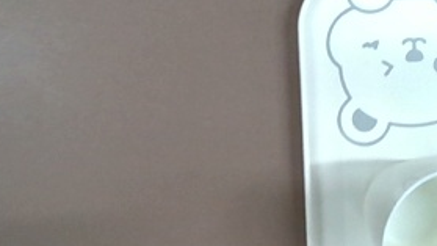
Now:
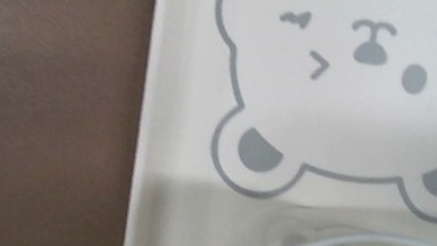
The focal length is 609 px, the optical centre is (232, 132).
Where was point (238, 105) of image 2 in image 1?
[348, 97]
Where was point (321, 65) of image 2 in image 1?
[389, 67]
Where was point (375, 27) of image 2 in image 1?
[414, 41]
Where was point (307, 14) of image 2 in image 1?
[376, 41]
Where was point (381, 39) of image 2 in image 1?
[418, 47]
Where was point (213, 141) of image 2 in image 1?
[338, 119]
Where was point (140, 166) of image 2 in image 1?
[305, 141]
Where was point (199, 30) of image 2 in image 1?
[320, 61]
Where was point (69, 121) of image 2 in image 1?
[256, 124]
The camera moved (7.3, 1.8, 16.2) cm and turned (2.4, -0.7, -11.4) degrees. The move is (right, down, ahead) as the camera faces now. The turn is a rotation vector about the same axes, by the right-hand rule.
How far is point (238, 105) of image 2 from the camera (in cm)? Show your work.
Same point in image 1: (348, 97)
Lens distortion: small
Without the rotation = (348, 97) rotated by (-2.4, 0.7, 11.4) degrees = (358, 147)
Parallax in x = 358 - 238 = 120 px
Pixels from centre = 358 - 232 = 126 px
Depth = (focal length * move right - pixels from centre * move ahead) / parallax = (609 * 7.3 - 126 * 16.2) / 120 = (4445.7 - 2041.2) / 120 = 2404.5 / 120 = 20.0 cm
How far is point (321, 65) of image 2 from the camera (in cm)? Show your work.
Same point in image 1: (389, 67)
Lens distortion: small
Without the rotation = (389, 67) rotated by (-2.4, 0.7, 11.4) degrees = (404, 125)
Parallax in x = 404 - 321 = 83 px
Pixels from centre = 404 - 232 = 172 px
Depth = (focal length * move right - pixels from centre * move ahead) / parallax = (609 * 7.3 - 172 * 16.2) / 83 = (4445.7 - 2786.4) / 83 = 1659.3 / 83 = 20.0 cm
